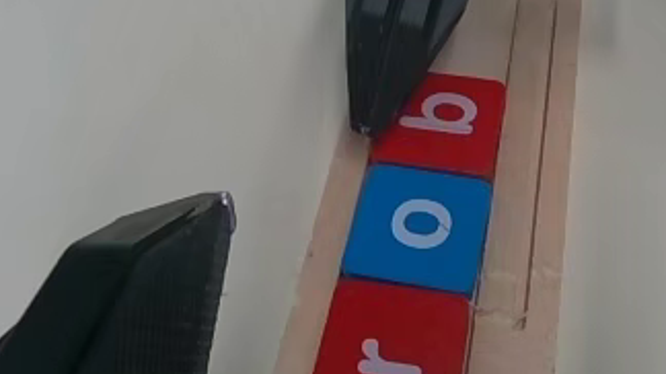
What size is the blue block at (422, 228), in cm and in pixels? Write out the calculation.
True span ≈ 3.3 cm
Edges: (354, 217), (484, 238)
Apparent span = √((484 - 354)² + (238 - 217)²) = 132 px
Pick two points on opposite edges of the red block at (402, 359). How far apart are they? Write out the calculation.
True span ≈ 3.3 cm
Edges: (322, 346), (466, 370)
Apparent span = √((466 - 322)² + (370 - 346)²) = 146 px
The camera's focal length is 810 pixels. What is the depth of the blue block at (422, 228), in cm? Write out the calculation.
Depth = focal length × true span / apparent span = 810 × 3.3 / 132 = 20.2 cm
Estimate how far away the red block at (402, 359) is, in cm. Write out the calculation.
Depth = focal length × true span / apparent span = 810 × 3.3 / 146 = 18.3 cm
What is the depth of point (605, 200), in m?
0.213
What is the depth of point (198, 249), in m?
0.093
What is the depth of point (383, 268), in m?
0.194
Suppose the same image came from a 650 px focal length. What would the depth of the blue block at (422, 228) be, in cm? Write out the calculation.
Depth = focal length × true span / apparent span = 650 × 3.3 / 132 = 16.2 cm
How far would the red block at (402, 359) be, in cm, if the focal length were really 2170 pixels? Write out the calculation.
Depth = focal length × true span / apparent span = 2170 × 3.3 / 146 = 49.0 cm
